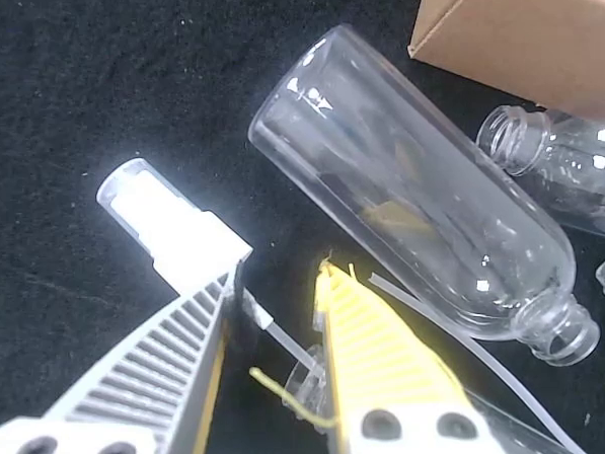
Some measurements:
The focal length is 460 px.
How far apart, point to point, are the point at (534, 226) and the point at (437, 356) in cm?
About 5.2 centimeters
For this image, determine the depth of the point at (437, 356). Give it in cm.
About 14.9 centimeters
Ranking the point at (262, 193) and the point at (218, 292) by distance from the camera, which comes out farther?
The point at (262, 193)
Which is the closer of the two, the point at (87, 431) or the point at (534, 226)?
The point at (87, 431)
